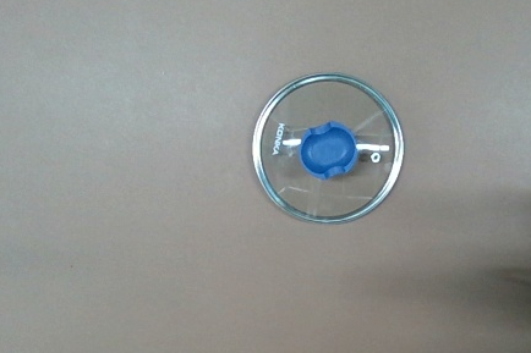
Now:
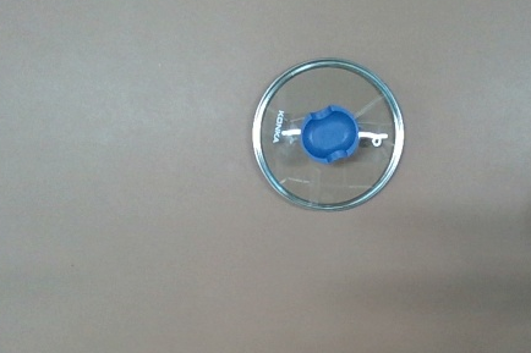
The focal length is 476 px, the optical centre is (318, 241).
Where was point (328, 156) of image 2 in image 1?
[326, 172]
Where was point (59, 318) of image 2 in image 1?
[56, 317]
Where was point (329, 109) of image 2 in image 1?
[329, 125]
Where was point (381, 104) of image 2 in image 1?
[381, 118]
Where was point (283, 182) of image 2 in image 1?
[281, 192]
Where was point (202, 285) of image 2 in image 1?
[198, 291]
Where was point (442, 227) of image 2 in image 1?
[437, 244]
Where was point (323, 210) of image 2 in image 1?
[320, 222]
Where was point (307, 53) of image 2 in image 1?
[310, 66]
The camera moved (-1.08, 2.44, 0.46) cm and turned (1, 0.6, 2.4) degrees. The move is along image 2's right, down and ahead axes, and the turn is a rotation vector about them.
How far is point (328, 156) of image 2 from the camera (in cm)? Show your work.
In image 1: (326, 172)
Lens distortion: small
With the camera's turn undone = (326, 172) rotated by (-1, -0.6, -2.4) degrees = (318, 180)
Parallax in y = 180 − 156 = 24 px
Pixels from centre = 180 − 241 = -61 px
Depth = (focal length × move down − pixels from centre × move ahead) ÷ parallax = (476 × 2.44 − (-61) × 0.46) ÷ 24 = (1161.44 − (-28.06)) ÷ 24 = 1189.5 ÷ 24 = 49.6 cm
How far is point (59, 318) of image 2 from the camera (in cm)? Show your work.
In image 1: (56, 317)
Lens distortion: small
With the camera's turn undone = (56, 317) rotated by (-1, -0.6, -2.4) degrees = (52, 337)
Parallax in y = 337 − 318 = 19 px
Pixels from centre = 337 − 241 = 96 px
Depth = (focal length × move down − pixels from centre × move ahead) ÷ parallax = (476 × 2.44 − 96 × 0.46) ÷ 19 = (1161.44 − 44.16) ÷ 19 = 1117.28 ÷ 19 = 58.8 cm
